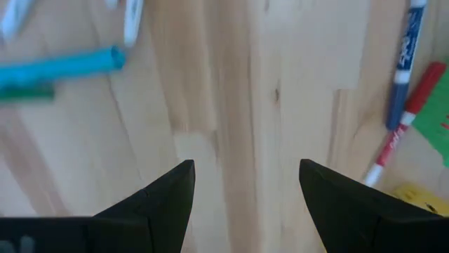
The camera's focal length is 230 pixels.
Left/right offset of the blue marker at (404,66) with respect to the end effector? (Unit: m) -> From here, 0.141 metres to the right.
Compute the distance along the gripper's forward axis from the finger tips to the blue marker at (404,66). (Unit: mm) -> The blue marker at (404,66): 101 millimetres.
